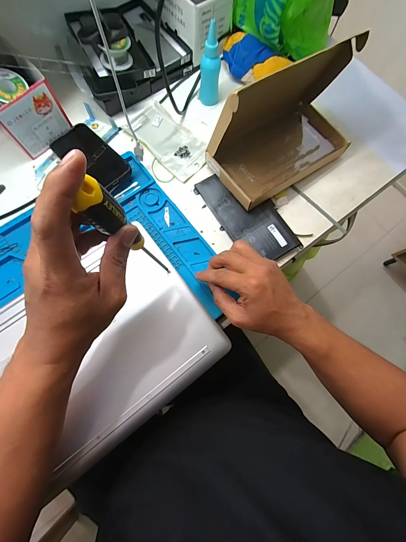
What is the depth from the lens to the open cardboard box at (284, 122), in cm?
37.8
